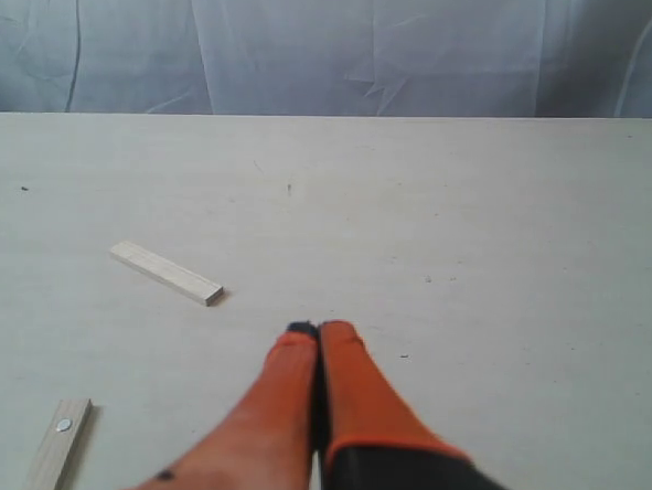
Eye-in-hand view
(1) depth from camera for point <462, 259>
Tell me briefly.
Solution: Estimated at 43.2 cm.
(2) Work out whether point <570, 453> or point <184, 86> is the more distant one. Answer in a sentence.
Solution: Point <184, 86> is the farther one.
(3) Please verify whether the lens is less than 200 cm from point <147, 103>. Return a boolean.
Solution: True
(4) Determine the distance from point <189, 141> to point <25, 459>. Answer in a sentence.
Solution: I'd say 39.9 cm.
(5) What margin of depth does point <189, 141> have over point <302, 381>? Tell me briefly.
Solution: 53.4 cm behind.
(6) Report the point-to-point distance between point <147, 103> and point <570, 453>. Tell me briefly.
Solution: Close to 71.7 cm.
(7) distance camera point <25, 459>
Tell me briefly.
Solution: Around 30.3 cm.
